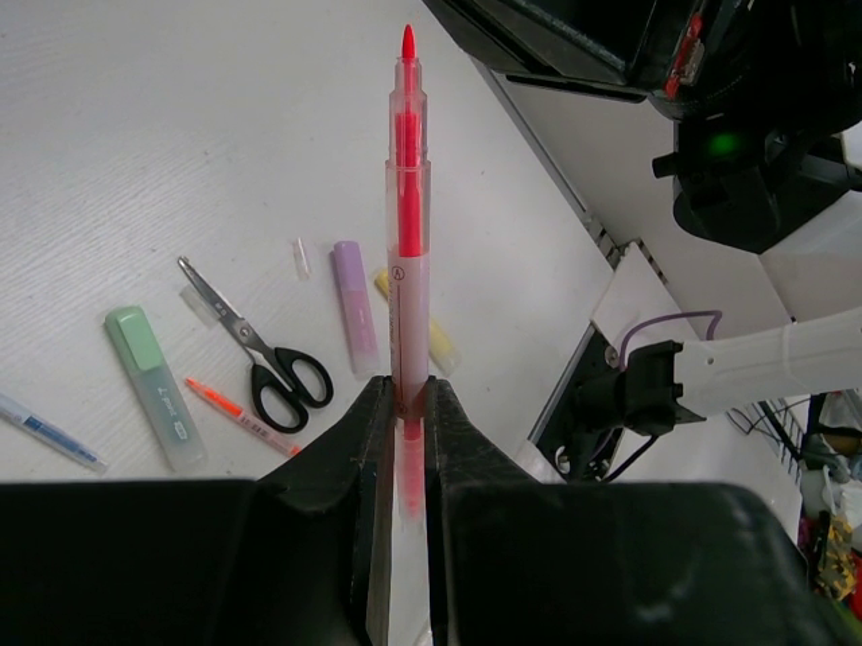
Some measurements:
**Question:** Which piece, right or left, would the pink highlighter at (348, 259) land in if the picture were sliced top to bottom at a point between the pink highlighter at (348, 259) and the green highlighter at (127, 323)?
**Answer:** right

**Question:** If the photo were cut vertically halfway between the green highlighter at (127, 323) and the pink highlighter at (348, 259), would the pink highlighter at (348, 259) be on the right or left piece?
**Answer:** right

